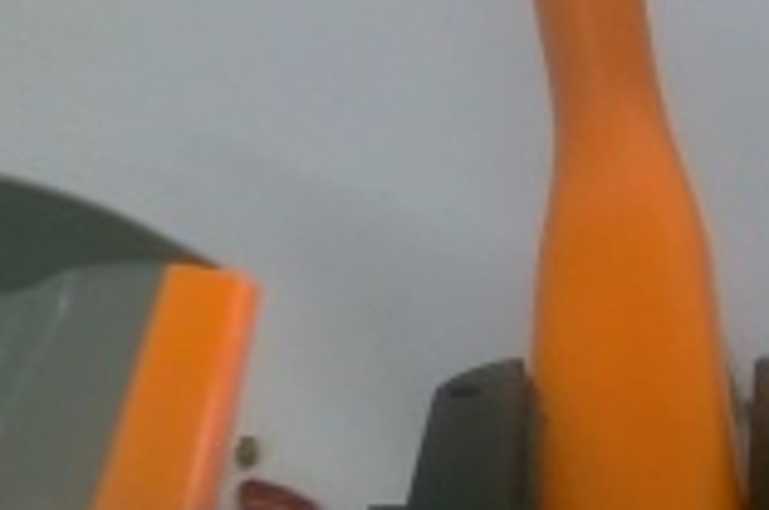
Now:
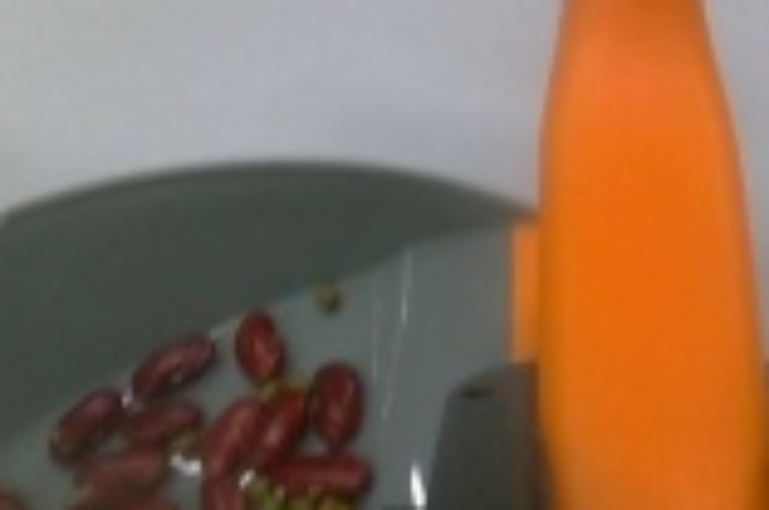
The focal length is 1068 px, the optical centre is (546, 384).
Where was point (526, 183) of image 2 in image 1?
[194, 238]
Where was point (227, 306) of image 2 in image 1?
out of view
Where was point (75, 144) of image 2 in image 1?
out of view
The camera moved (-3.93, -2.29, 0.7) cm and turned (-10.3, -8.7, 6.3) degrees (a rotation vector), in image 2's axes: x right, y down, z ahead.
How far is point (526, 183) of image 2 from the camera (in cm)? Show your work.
Same point in image 1: (194, 238)
Lens distortion: small
Without the rotation = (194, 238) rotated by (10.3, 8.7, -6.3) degrees = (333, 77)
Parallax in x = 333 − 526 = -193 px
Pixels from centre = 333 − 546 = -213 px
Depth = (focal length × move right − pixels from centre × move ahead) ÷ parallax = (1068 × (-3.93) − (-213) × 0.7) ÷ (-193) = (-4197.24 − (-149.1)) ÷ (-193) = -4048.14 ÷ (-193) = 21.0 cm
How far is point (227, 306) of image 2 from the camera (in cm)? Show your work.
Same point in image 1: out of view, so can't triangulate
Depth ≈ 20.0 cm
